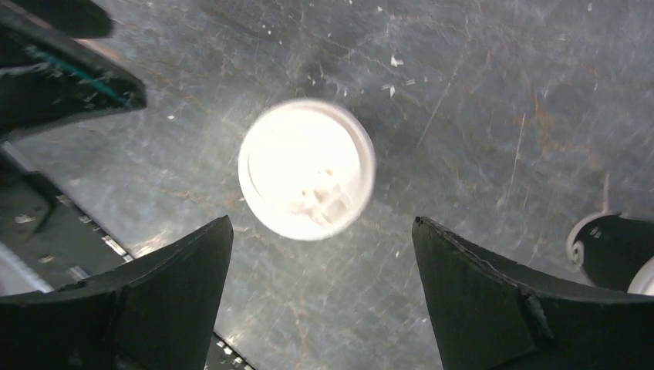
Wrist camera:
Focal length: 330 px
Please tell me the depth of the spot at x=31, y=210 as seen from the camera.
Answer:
It's 36.8 cm away.
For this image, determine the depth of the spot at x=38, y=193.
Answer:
Estimated at 36.2 cm.
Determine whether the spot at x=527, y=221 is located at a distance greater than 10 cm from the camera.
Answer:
Yes.
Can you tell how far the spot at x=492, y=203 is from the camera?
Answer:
Estimated at 31.1 cm.
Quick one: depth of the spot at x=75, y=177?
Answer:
It's roughly 36.1 cm from the lens.
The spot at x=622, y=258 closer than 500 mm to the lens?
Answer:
Yes.
